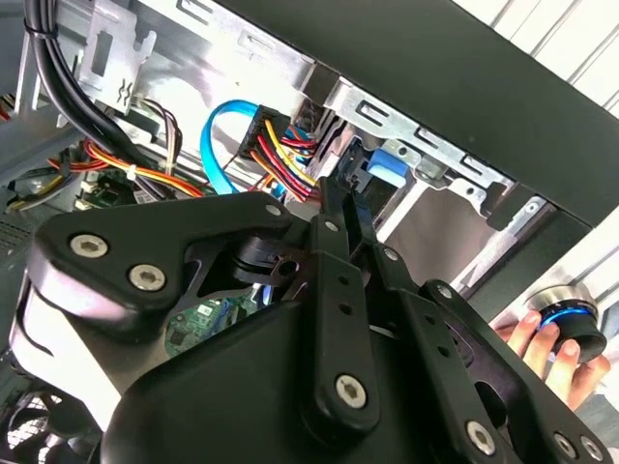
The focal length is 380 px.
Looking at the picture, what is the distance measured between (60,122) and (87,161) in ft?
0.18

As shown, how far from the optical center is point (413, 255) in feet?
0.90

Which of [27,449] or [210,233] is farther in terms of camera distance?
[27,449]

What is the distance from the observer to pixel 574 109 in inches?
5.19

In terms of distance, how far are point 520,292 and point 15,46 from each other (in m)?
0.33

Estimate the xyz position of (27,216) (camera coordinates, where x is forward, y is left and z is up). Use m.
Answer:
(0.330, 0.245, 0.012)

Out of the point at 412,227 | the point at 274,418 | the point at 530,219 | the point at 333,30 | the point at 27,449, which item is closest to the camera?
the point at 274,418

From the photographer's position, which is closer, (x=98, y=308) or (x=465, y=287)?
(x=98, y=308)

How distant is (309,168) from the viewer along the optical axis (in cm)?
21.9

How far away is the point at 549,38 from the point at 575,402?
14.41 inches

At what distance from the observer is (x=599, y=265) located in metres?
0.38

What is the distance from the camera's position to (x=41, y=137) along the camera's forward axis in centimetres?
23.2

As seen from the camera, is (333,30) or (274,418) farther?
(333,30)

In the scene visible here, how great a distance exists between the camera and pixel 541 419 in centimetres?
8.1

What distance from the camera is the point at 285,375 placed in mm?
70

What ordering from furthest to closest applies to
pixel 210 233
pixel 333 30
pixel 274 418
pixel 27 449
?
pixel 27 449
pixel 333 30
pixel 210 233
pixel 274 418

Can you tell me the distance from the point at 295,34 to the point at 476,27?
5.8 cm

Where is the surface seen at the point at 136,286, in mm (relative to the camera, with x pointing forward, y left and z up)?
(68, 31, -10)

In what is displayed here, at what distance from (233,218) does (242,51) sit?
0.07 meters

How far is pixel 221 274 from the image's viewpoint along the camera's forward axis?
0.11 meters

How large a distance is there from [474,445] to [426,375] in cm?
1.6

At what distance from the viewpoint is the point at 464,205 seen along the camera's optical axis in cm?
23.1

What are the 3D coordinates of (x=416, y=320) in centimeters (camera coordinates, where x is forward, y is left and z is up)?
(9.1, -2.6, -2.2)
